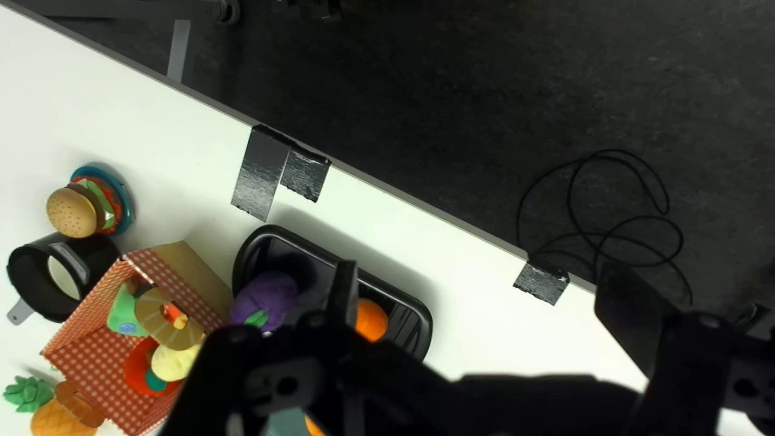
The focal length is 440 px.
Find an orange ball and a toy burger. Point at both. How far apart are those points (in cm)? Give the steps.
Orange ball: at (372, 317), depth ≈ 51.3 cm
Toy burger: at (87, 206), depth ≈ 54.7 cm
Offset in the image plane ≈ 37.5 cm
Depth offset = 54.7 − 51.3 = 3.4 cm
Straight-line distance = √(offset in the image plane² + depth offset²) = √(37.5² + 3.4²) = 37.7 cm
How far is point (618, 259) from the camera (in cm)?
125.4
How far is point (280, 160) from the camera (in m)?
0.512
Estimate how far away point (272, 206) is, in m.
0.538
